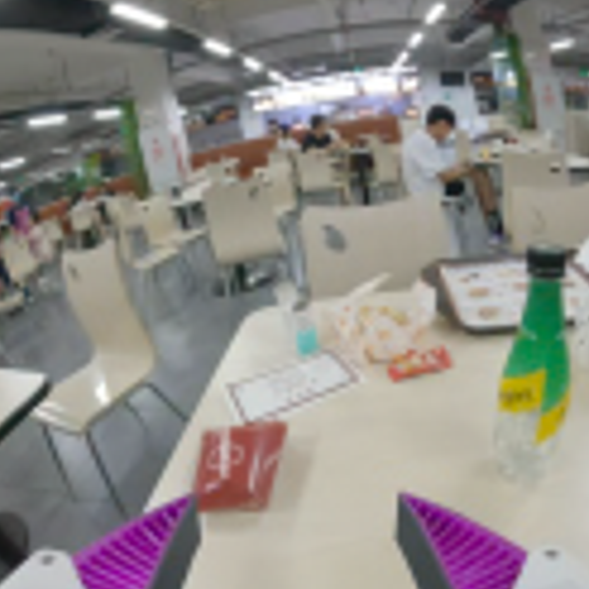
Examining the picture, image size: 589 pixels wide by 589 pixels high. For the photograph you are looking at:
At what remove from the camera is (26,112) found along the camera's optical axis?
5084 mm

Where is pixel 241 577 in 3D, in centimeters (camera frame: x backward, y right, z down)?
(-29.3, -4.6, 23.6)

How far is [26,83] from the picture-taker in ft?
15.79

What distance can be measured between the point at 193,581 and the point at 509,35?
7.33 metres

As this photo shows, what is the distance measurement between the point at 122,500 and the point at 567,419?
1.54 meters

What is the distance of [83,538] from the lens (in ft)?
3.90

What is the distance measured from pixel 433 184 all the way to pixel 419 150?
0.23m

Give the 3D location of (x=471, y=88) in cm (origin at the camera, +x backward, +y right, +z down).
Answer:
(-671.2, 329.0, -400.2)

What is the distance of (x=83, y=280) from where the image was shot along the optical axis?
1.31 metres

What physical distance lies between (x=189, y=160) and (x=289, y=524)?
7.33 m

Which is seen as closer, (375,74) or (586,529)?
(586,529)

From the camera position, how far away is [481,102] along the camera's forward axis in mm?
6734

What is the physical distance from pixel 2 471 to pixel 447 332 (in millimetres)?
2153

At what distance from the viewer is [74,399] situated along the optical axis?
4.023ft

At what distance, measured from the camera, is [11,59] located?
3.83 m

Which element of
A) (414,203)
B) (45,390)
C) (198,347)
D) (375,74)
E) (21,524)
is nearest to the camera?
(45,390)

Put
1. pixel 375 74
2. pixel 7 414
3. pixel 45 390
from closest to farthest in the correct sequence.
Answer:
1. pixel 7 414
2. pixel 45 390
3. pixel 375 74

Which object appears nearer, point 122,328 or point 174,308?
point 122,328

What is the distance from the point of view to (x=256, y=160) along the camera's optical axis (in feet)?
22.23

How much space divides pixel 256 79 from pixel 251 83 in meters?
0.13

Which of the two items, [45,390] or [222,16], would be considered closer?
[45,390]

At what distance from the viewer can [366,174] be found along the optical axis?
4106 mm

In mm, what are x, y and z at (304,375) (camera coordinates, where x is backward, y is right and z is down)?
(-567, 13, 111)
